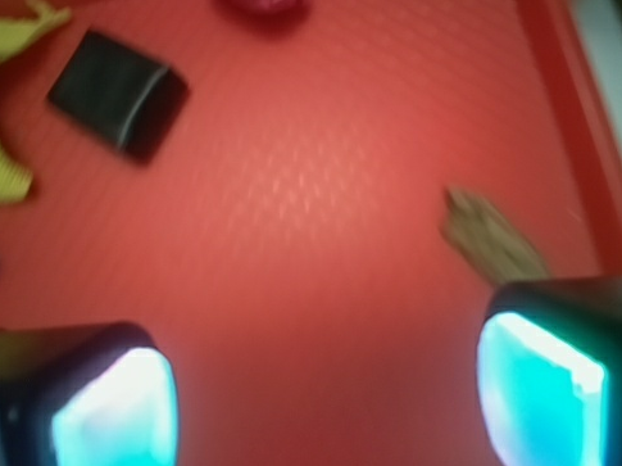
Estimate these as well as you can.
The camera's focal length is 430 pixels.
Operator: the black block @ (125, 95) how wide
Use cm.
Robot: A grasp on the black block @ (125, 95) requires a jaw opening of about 4.7cm.
